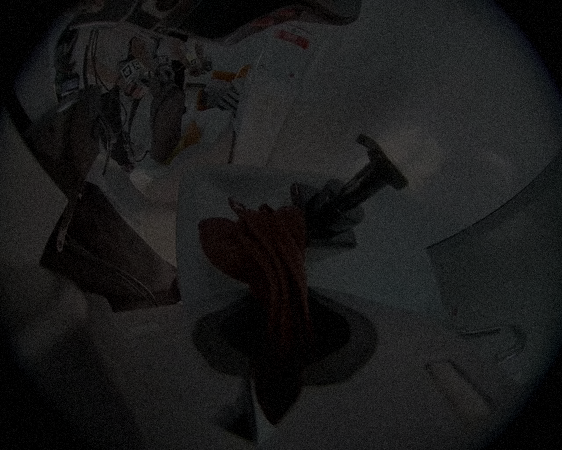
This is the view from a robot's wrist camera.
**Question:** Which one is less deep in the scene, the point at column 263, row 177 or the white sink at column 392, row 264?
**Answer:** The nearer one is the point at column 263, row 177.

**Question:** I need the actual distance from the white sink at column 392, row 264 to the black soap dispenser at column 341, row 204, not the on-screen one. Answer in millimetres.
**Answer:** ~296 mm

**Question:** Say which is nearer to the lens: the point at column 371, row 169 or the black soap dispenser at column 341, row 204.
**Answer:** Should be the point at column 371, row 169.

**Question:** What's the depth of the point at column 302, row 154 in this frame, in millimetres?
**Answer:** It's roughly 754 mm from the lens.

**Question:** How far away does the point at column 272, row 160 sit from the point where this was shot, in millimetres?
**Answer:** About 1085 mm from the camera.

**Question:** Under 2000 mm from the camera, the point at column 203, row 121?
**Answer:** yep

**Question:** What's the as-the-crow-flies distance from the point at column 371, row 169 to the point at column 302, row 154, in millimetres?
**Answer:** About 760 mm, straight-line.

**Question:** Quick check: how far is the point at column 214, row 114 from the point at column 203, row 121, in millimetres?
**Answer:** About 126 mm apart.

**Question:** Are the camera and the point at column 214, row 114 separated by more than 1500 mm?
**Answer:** nope

